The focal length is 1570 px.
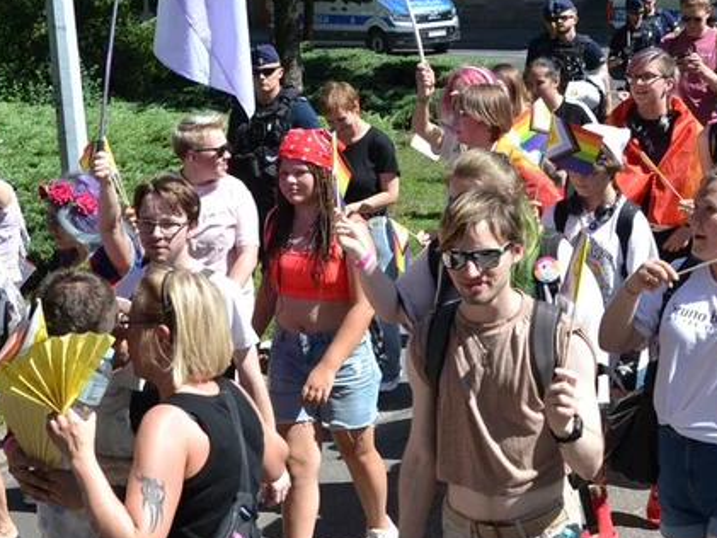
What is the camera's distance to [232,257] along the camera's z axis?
19.6 ft

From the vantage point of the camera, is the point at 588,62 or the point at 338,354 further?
the point at 588,62

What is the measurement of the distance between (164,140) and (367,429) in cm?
708

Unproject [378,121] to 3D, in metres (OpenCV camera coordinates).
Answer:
(0.24, -1.75, 18.72)

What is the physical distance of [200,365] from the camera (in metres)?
3.53

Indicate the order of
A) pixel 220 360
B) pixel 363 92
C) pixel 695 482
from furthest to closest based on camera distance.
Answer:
pixel 363 92
pixel 695 482
pixel 220 360

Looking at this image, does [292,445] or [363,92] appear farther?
[363,92]

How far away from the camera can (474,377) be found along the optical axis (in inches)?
159

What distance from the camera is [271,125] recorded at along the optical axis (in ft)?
25.4

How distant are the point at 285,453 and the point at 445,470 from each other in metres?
0.43

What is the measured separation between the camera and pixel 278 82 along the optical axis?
823cm

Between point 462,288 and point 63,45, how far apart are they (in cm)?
498

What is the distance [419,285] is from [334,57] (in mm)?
20281

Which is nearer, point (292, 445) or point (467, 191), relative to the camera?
point (467, 191)

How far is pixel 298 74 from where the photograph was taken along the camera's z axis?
19.8 meters

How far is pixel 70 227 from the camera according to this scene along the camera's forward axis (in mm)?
6228

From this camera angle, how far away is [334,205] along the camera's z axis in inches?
214

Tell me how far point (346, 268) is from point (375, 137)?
1531mm

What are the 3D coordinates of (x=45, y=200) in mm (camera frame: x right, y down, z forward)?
(-1294, -285, 6412)

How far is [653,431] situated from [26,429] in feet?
6.51

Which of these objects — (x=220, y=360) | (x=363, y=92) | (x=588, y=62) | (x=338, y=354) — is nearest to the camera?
(x=220, y=360)

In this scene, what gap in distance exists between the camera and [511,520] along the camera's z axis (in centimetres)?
398

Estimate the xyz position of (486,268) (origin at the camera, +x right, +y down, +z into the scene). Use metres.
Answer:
(0.32, 0.00, 3.95)
